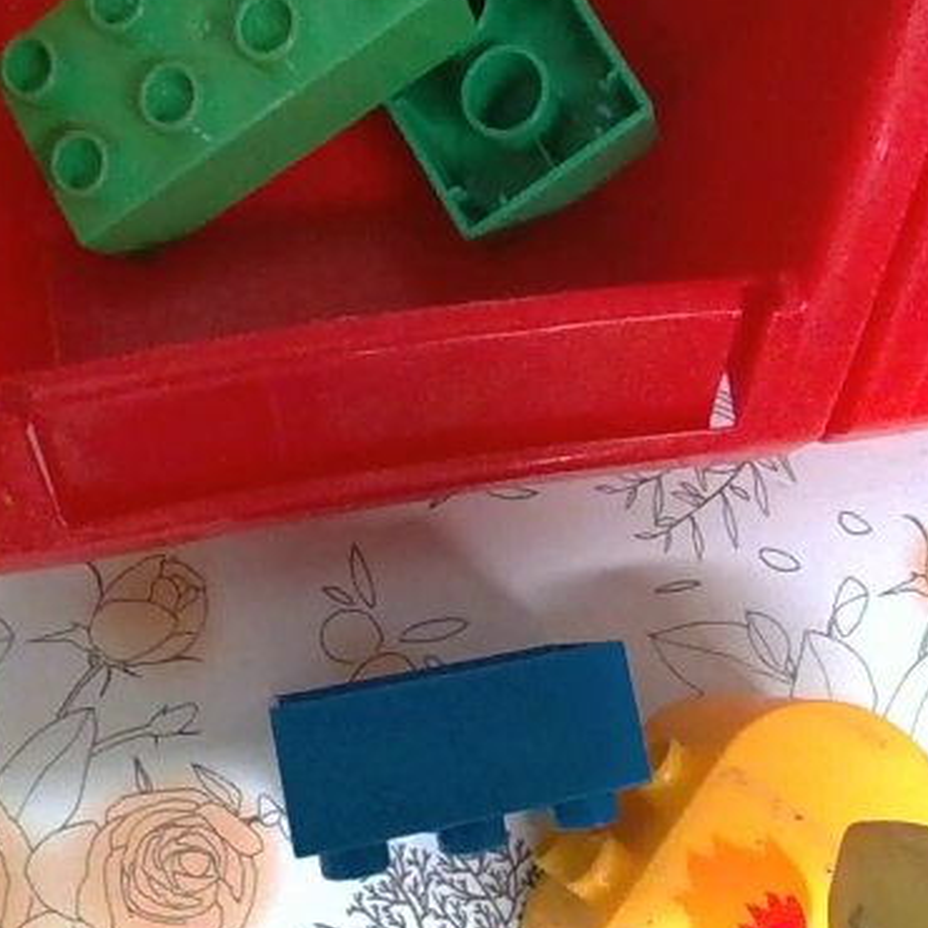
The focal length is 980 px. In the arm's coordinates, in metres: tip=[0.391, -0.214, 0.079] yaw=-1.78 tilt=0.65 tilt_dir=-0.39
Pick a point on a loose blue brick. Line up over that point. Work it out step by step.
Loose blue brick: at (460, 753)
Where the gripper would land: (360, 839)
Offset right in the picture ≈ 0.013 m
Offset up in the picture ≈ 0.010 m
Picture right, in the arm's axes = (cos(yaw), sin(yaw)) = (cos(-1.78), sin(-1.78)) = (-0.208, -0.978)
Picture up, in the arm's axes = (-sin(yaw), cos(yaw)) = (0.978, -0.208)
Move = offset right × picture right + offset up × picture up = 0.013 × (-0.208, -0.978) + 0.010 × (0.978, -0.208) = (0.007, -0.015) m
New position = tip + move = (0.391, -0.214) + (0.007, -0.015) = (0.398, -0.229) m
Length of the move = √(0.007² + (-0.015)²) = 0.017 m
Lined up to begin with (within 0.02 m)? 0.017 < 0.02, so yes
